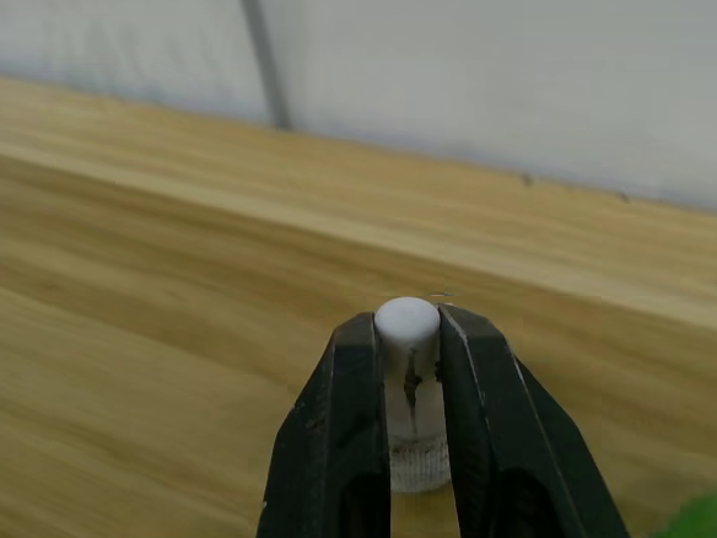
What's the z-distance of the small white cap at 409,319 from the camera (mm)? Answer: 92mm
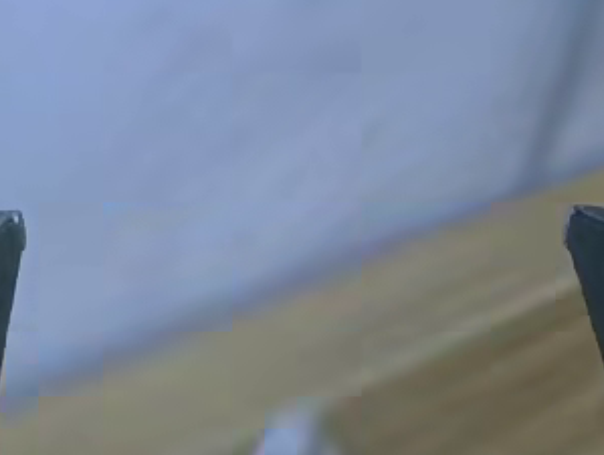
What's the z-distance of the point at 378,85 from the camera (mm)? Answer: 361mm
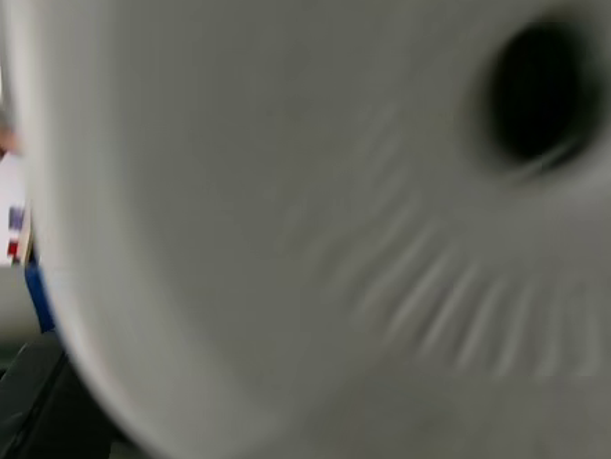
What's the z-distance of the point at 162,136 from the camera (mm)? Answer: 70mm
